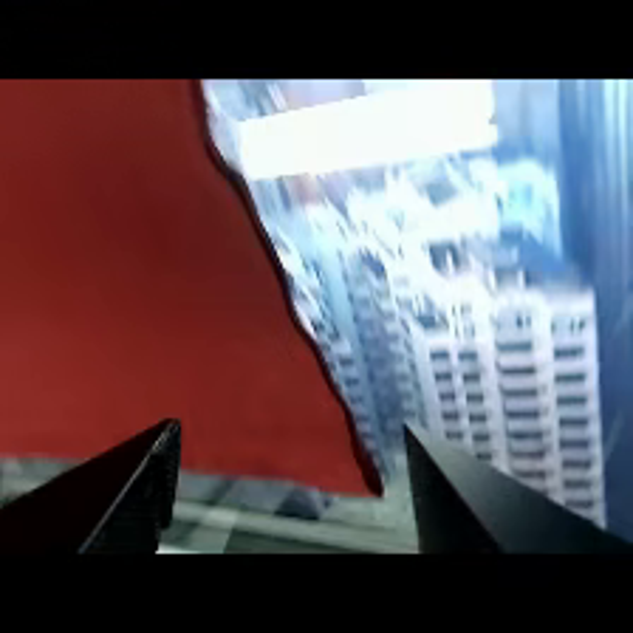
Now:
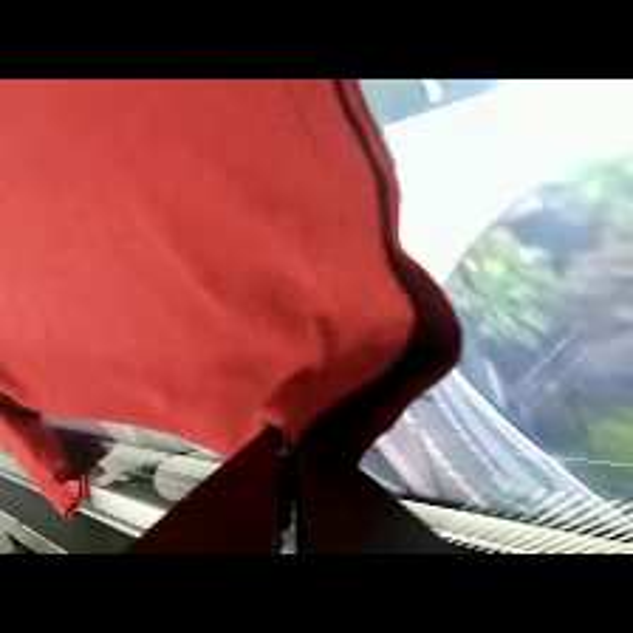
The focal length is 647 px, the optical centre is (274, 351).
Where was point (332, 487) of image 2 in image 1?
on the gripper
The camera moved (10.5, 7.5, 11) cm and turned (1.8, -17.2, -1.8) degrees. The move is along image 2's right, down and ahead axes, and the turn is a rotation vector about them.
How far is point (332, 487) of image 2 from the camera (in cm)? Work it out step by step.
Match in image 1: it moves with the camera, so can't triangulate
Depth: about 15.2 cm
